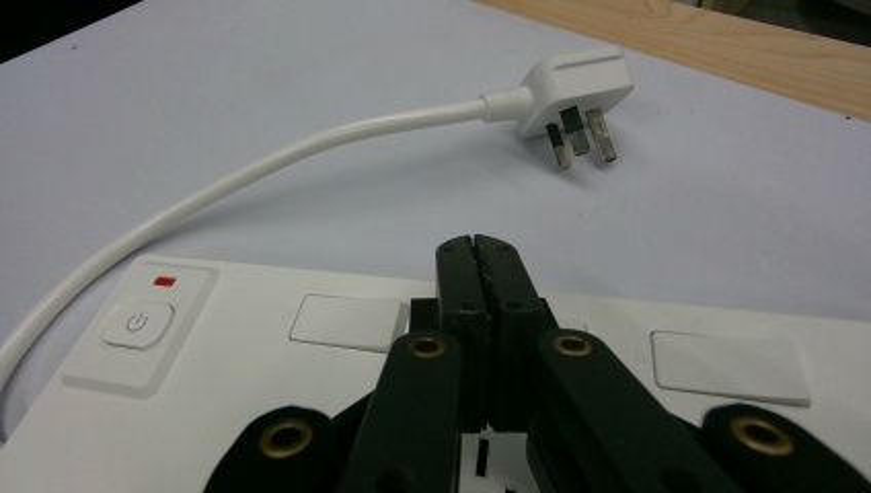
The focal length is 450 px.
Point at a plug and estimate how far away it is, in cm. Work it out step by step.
Pixel: (576, 85)
Edges: (568, 53), (579, 155)
Apparent size = √((579 − 568)² + (155 − 53)²) = 103 px
Real size ≈ 3.5 cm
Distance from the camera = focal length × real size / apparent size = 450 × 3.5 / 103 = 15.3 cm
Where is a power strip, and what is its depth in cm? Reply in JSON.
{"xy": [218, 342], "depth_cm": 11.6}
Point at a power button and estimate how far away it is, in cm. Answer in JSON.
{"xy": [136, 323], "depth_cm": 12.0}
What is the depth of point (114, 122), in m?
0.232
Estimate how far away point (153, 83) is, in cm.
25.2
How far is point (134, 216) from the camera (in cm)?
18.6
